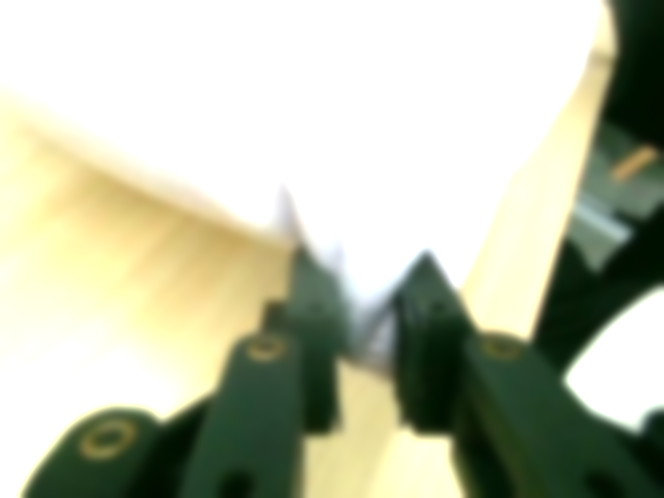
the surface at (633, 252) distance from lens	45.5 centimeters
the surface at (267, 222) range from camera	10.2 centimeters
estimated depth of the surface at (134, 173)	10.4 centimeters
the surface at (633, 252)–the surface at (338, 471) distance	42.7 centimeters
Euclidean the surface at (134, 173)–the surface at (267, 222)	3.4 centimeters
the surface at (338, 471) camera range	15.7 centimeters
